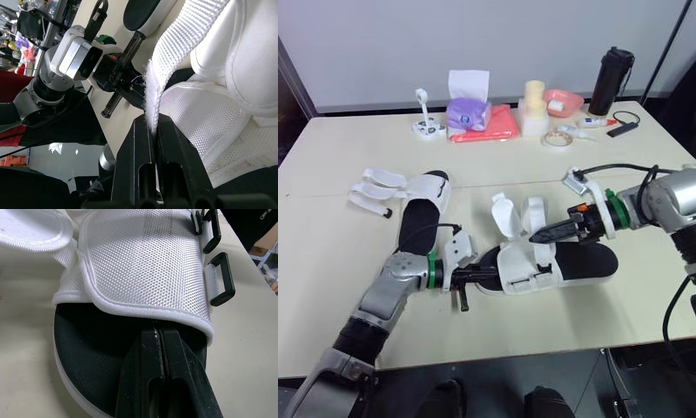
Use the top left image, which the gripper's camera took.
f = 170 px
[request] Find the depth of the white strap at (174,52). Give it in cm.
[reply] ~7.1 cm
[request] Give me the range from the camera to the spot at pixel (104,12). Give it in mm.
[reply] ~178 mm
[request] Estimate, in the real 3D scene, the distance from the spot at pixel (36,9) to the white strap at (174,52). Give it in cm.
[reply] ~143.5 cm
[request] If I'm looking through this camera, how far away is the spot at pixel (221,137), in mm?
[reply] ~119 mm
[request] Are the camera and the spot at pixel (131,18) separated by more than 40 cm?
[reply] nope
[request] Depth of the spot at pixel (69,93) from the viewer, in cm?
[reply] ~34.8 cm
